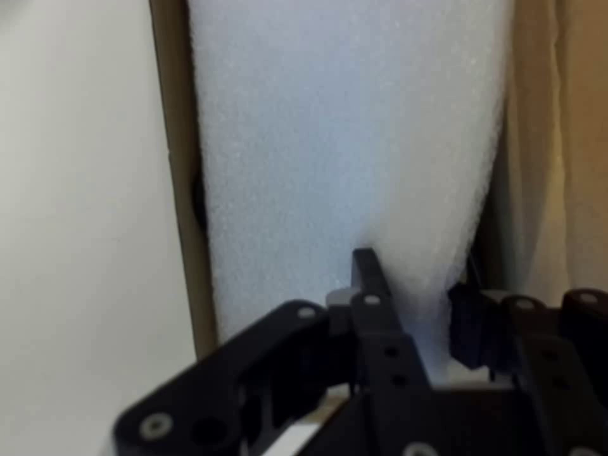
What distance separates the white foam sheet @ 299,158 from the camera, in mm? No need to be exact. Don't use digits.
one hundred ninety-five millimetres
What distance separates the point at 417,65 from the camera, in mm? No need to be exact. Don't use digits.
one hundred seventy-six millimetres
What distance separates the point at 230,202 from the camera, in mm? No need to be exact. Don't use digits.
two hundred nine millimetres
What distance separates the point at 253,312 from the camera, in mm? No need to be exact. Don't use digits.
two hundred eleven millimetres
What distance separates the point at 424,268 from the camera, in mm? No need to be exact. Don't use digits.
one hundred eighty-one millimetres
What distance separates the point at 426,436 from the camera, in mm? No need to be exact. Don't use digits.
seventy-three millimetres
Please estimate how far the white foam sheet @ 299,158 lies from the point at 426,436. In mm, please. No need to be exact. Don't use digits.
one hundred thirty-eight millimetres
